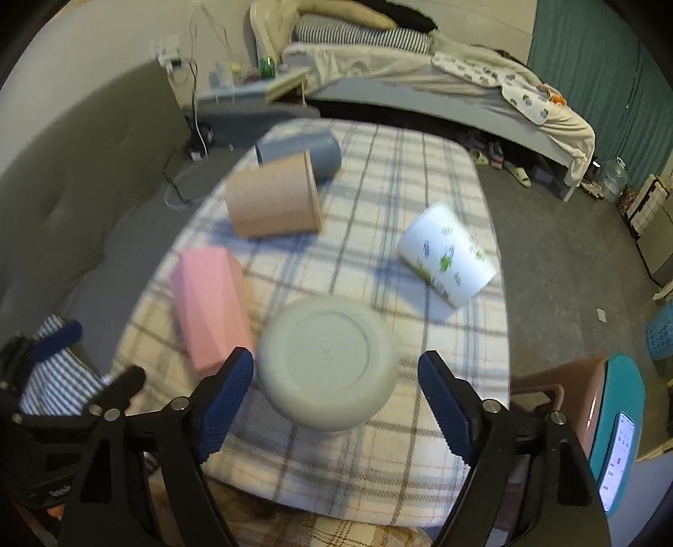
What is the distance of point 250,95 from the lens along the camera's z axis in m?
0.832

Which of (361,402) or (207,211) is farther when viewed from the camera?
(207,211)

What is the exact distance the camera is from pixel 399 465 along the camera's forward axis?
16.0 centimetres

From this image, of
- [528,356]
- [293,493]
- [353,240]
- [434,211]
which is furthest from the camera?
[528,356]

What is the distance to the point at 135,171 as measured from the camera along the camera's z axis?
594 millimetres

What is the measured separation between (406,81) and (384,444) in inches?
60.20

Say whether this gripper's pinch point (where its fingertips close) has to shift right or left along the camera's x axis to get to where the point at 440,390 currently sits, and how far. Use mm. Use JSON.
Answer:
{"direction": "right", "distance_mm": 38}

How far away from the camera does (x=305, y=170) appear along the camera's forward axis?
0.225m

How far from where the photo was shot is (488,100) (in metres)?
0.950

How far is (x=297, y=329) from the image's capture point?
11.8cm

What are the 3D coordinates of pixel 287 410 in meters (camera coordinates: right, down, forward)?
(-0.021, 0.056, 0.102)

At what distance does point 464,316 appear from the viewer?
0.755 feet

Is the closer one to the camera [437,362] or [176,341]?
[437,362]

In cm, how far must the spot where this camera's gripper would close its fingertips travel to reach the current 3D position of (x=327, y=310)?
2.5

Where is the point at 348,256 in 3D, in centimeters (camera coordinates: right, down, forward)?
(1.3, -2.8, 27.1)

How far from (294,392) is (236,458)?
12.6 centimetres

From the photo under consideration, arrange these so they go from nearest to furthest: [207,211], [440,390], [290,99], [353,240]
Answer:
[440,390]
[353,240]
[207,211]
[290,99]

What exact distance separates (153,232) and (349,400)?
73.1 cm

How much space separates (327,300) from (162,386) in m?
0.191

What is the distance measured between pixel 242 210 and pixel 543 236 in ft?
4.607

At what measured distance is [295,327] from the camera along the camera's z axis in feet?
0.388

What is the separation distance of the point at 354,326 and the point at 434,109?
4.909 ft

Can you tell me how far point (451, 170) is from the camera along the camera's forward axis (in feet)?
1.222

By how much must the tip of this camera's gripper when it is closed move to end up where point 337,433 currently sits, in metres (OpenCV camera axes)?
(0.000, 0.080, 0.048)

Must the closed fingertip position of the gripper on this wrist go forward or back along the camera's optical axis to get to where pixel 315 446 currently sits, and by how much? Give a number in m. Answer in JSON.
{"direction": "forward", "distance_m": 0.041}

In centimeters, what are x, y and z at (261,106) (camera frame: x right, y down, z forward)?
(-25.6, -60.4, 71.4)

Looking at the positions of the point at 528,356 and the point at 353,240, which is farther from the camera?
the point at 528,356
